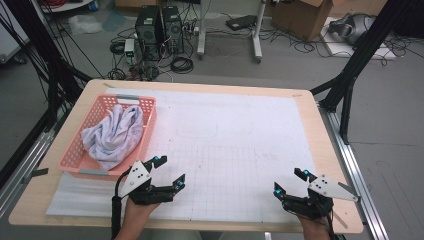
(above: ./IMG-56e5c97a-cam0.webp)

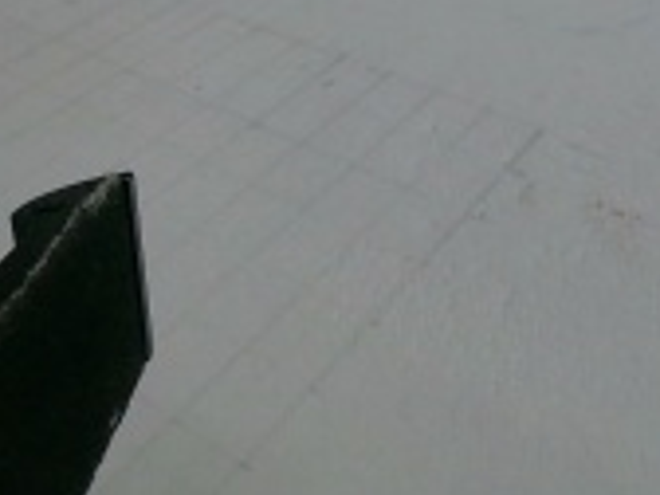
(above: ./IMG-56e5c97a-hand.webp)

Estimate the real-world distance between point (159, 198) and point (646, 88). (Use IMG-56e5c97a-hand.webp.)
16.3 centimetres
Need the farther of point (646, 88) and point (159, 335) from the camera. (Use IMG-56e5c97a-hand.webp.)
point (646, 88)
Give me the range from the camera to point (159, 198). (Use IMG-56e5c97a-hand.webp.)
24.8 centimetres
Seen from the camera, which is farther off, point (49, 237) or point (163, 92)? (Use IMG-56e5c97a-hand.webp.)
point (163, 92)
